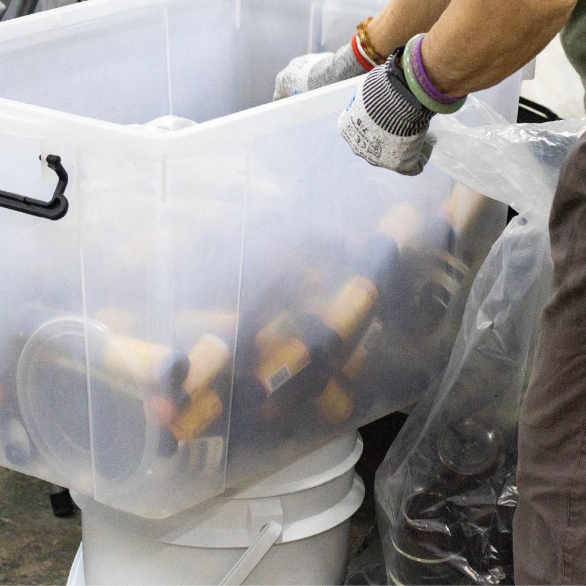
The real-world width of the work glove near x=387, y=121 is close to 10 centimeters.
The work glove near x=387, y=121 is at a depth of 156 centimeters.
The longest side of the purple bracelet near x=424, y=76 is approximately 6 centimeters.
